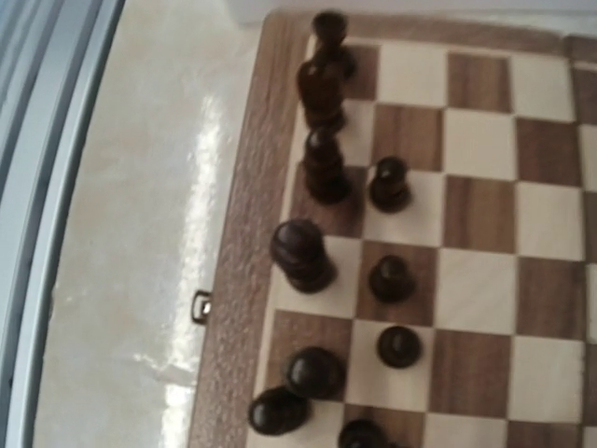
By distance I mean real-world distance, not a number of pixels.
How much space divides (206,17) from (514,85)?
16.8 centimetres

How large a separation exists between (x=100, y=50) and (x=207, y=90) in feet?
0.25

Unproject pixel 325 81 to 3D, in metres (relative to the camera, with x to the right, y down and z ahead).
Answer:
(0.011, -0.051, 0.165)

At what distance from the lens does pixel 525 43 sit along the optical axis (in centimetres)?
19.9

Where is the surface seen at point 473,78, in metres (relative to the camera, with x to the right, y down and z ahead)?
(0.079, -0.064, 0.196)

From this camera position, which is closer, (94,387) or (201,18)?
(94,387)

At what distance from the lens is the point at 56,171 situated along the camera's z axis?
0.23 meters

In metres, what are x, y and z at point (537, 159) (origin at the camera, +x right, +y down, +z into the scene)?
(0.100, -0.027, 0.182)

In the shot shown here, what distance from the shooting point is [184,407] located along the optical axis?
0.634ft

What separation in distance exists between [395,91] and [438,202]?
5.3 cm

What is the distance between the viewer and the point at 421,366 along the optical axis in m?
0.16

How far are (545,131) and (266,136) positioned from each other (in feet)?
0.39

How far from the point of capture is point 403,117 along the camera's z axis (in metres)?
0.20

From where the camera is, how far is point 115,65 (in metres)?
0.25

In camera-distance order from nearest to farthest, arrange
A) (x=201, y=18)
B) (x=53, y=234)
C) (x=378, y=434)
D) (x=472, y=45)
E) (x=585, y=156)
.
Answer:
(x=378, y=434) → (x=585, y=156) → (x=472, y=45) → (x=53, y=234) → (x=201, y=18)

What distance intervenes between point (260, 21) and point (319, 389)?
20.1cm

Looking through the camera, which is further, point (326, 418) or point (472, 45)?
point (472, 45)

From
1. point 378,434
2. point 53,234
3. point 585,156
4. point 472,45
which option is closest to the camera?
point 378,434

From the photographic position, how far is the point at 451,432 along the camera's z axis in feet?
0.51

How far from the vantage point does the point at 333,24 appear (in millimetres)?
177

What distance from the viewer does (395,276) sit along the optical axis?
0.15 m

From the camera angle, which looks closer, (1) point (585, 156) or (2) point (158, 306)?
(1) point (585, 156)

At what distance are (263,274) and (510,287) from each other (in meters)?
0.09
